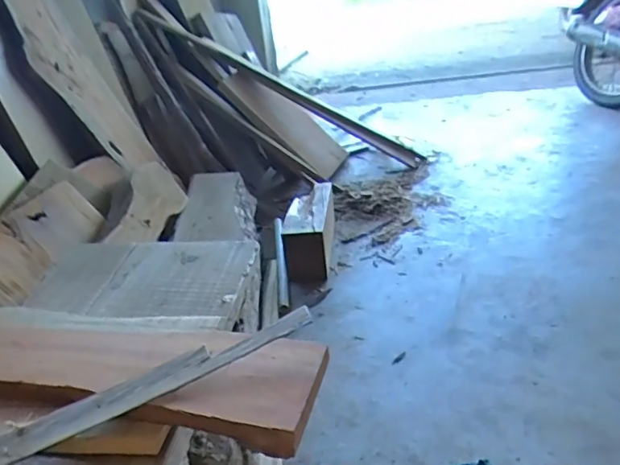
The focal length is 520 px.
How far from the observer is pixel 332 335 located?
3.725 feet

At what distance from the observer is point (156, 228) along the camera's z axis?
121.7 centimetres

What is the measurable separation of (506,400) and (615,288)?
442mm

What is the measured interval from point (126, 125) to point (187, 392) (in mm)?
1075

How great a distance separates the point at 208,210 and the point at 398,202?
2.077 feet

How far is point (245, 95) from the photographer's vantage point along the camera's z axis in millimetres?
1753

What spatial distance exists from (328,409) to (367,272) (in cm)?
47.2

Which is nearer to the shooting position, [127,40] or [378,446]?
[378,446]

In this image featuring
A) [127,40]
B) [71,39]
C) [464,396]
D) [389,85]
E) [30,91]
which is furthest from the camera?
[389,85]

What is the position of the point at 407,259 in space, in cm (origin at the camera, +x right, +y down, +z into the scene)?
(25.7, 7.2, 136.7)

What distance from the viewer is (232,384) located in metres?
0.542

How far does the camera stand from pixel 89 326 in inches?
25.91

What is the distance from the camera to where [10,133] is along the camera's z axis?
1128mm

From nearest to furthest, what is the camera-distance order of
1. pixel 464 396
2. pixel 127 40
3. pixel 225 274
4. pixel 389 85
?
1. pixel 225 274
2. pixel 464 396
3. pixel 127 40
4. pixel 389 85

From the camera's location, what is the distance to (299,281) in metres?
1.350

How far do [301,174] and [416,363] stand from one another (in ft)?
3.066

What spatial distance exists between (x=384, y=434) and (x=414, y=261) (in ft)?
1.817

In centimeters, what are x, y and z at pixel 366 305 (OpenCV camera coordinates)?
(13.5, 17.4, 122.8)

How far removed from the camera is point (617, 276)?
1196mm

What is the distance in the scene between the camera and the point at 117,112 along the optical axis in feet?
4.652

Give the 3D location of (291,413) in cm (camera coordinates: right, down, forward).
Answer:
(-1.7, 17.4, 49.5)

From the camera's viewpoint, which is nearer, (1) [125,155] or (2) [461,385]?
(2) [461,385]

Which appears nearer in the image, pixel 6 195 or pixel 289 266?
pixel 6 195
